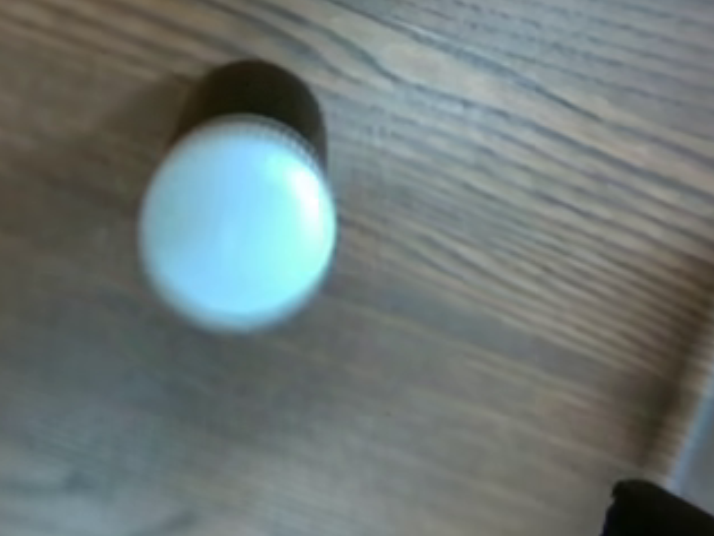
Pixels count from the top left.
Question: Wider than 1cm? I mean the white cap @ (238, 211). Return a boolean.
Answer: true

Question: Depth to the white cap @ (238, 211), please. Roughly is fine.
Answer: 10cm

